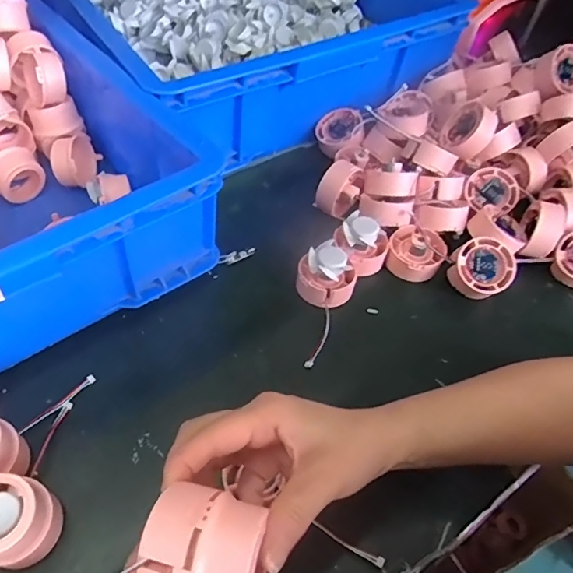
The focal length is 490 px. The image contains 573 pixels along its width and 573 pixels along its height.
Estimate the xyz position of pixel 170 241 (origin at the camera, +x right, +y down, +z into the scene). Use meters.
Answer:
(-0.104, -0.039, 0.433)

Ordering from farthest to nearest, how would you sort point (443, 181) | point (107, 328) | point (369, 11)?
point (369, 11)
point (443, 181)
point (107, 328)

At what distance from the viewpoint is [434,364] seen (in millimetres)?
437

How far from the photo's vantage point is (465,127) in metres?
0.556

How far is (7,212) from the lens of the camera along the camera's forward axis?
0.504 m

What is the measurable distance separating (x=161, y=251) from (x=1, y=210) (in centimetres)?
20.5

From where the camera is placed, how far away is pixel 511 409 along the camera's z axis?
0.322m

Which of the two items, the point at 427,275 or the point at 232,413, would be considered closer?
the point at 232,413

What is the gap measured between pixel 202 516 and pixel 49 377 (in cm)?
23.9

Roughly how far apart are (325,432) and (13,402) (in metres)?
0.264

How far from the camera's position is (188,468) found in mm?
242

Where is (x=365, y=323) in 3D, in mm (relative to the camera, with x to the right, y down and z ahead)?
(71, 35, 459)

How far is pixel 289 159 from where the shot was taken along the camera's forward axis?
585mm

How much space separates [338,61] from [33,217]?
14.19 inches

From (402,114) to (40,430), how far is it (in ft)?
1.600

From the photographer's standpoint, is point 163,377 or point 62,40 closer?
point 163,377

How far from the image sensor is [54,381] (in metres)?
0.387

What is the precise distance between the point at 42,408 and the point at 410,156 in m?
0.433

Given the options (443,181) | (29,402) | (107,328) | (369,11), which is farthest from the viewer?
(369,11)

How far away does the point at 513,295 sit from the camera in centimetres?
48.9

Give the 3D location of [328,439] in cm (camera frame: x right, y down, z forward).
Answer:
(2.2, 8.3, 26.1)

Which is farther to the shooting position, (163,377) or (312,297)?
(312,297)

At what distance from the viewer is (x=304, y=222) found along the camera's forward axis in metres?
0.529
